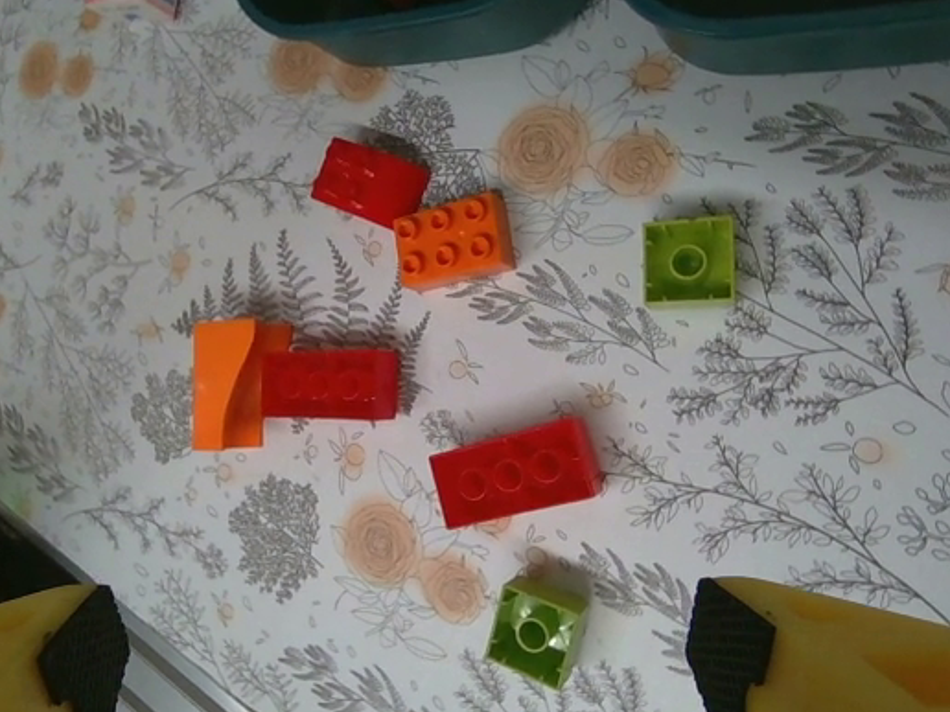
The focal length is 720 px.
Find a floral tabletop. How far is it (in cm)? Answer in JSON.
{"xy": [836, 379], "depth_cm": 25.8}
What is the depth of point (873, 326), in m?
0.254
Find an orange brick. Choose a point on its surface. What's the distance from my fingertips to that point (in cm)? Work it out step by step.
Where the fingertips would meet: at (408, 615), depth ≈ 9.3 cm
Orange brick: at (453, 240), depth ≈ 31.0 cm
Ahead = object depth - fingertip depth = 31.0 - 9.3 = 21.7 cm
Right of the fingertips ≈ 2.2 cm
Down from the fingertips ≈ -7.9 cm
Distance = sqrt(ahead^2 + right^2 + down^2) = sqrt(21.7^2 + 2.2^2 + (-7.9)^2) = 23.2 cm
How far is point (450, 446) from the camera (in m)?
0.325
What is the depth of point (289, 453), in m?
0.364
